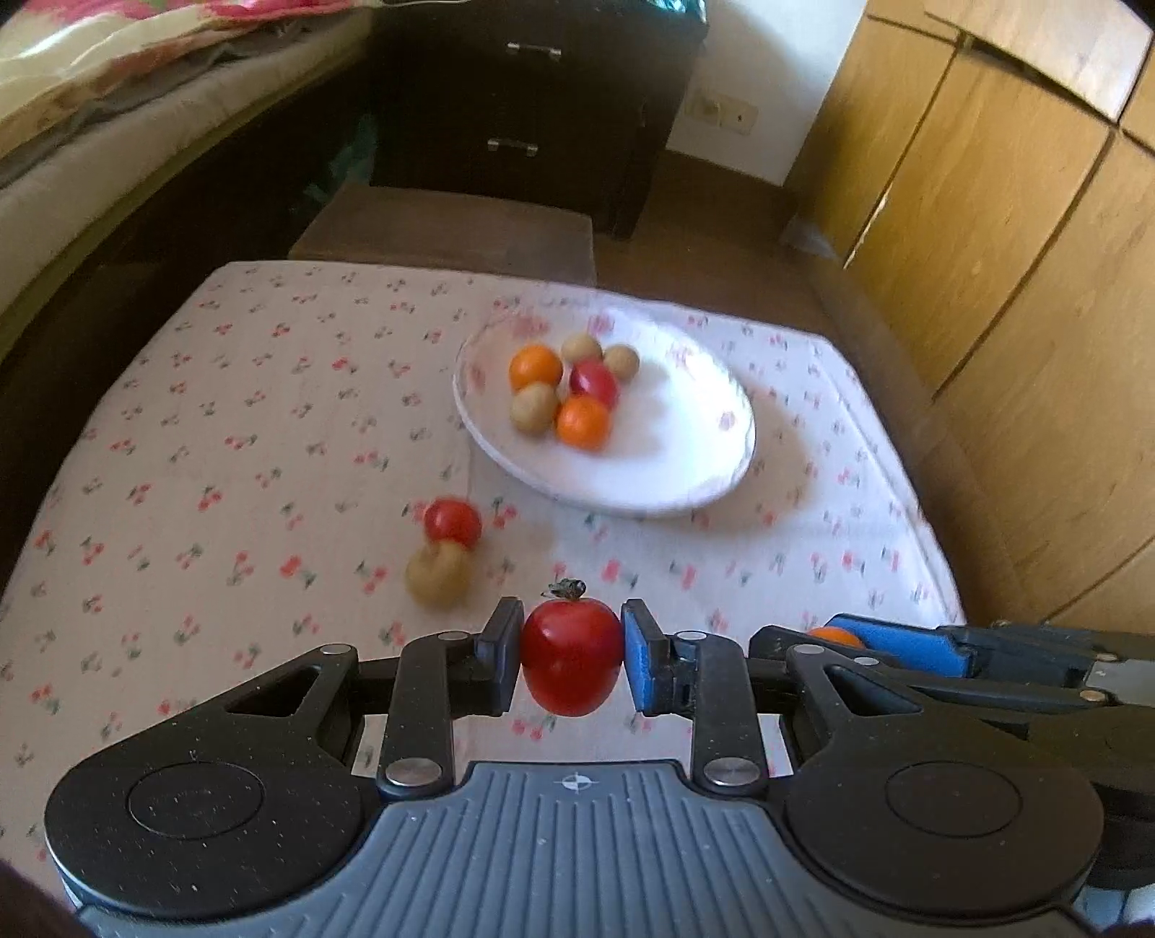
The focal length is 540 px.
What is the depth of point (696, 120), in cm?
111.3
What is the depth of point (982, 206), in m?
0.61
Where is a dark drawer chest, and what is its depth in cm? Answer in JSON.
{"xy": [551, 102], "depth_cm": 77.7}
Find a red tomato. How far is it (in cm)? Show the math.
Position in the image: (451, 519)
Edges: (423, 516), (482, 527)
Size in pixels = sqrt((482 - 423)**2 + (527 - 516)**2) = 60 px
Physical size ~ 2.8 cm
Distance = focal length * physical size / size in pixels = 540 * 2.8 / 60 = 25.2 cm
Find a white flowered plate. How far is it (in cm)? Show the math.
Position in the image: (679, 447)
Edges: (456, 367), (753, 450)
Size in pixels = sqrt((753 - 456)**2 + (450 - 367)**2) = 308 px
Physical size ~ 17.9 cm
Distance = focal length * physical size / size in pixels = 540 * 17.9 / 308 = 31.4 cm
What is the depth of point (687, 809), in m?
0.05
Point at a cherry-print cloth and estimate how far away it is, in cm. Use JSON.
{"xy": [230, 519], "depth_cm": 23.4}
